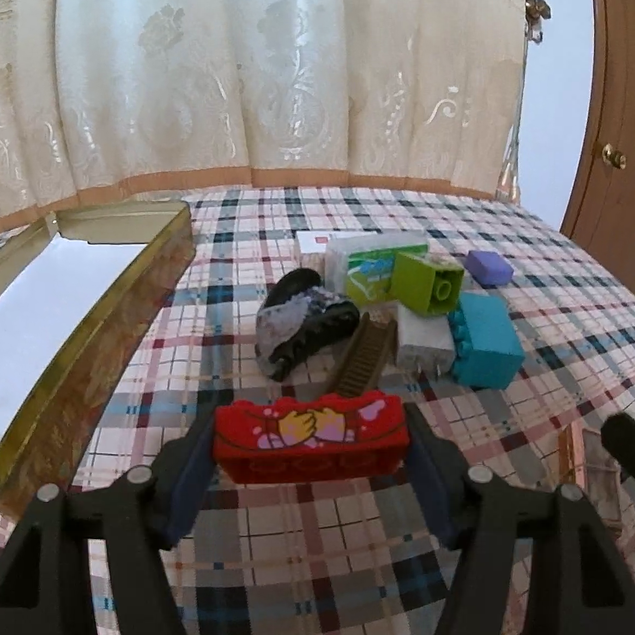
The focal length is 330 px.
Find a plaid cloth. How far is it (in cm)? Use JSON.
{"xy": [374, 579], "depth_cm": 10.8}
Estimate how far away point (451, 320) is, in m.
0.213
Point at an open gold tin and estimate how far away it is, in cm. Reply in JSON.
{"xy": [47, 333], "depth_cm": 20.1}
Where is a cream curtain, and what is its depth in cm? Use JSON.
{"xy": [237, 72], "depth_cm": 35.2}
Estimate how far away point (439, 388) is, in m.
0.193
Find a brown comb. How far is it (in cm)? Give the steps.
Pixel: (363, 355)
Edges: (347, 350), (383, 368)
Apparent size = √((383 - 347)² + (368 - 350)²) = 40 px
Physical size ≈ 2.4 cm
Distance = focal length × physical size / apparent size = 330 × 2.4 / 40 = 19.8 cm
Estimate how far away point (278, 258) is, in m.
0.308
